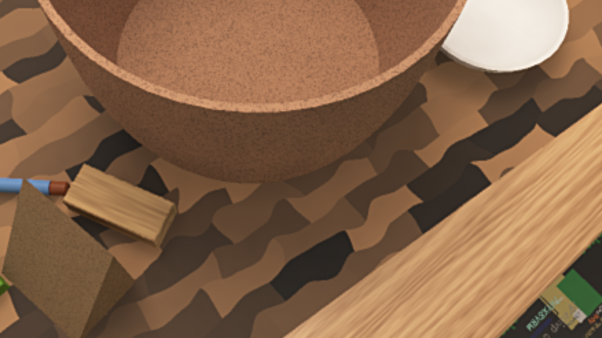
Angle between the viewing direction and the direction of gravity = 24°
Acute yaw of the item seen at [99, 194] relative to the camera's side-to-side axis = 22°
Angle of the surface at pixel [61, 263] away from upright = 37°
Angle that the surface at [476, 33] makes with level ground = 0°
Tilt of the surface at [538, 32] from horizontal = 42°
